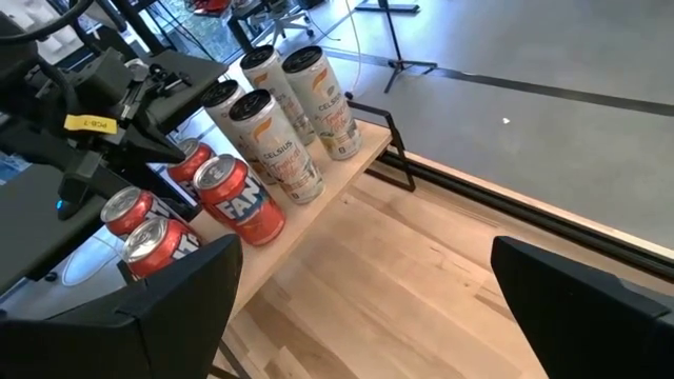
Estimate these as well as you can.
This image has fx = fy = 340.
Q: How big is the can at [242, 200] along its longest side? Roughly is fine.
A: approx. 13 centimeters
Q: Can you estimate how wide the can at [242, 200] actually is? Roughly is fine.
A: approx. 7 centimeters
Q: What distance is the can at [242, 200] from the camera at? Roughly is fine.
A: approx. 39 centimeters
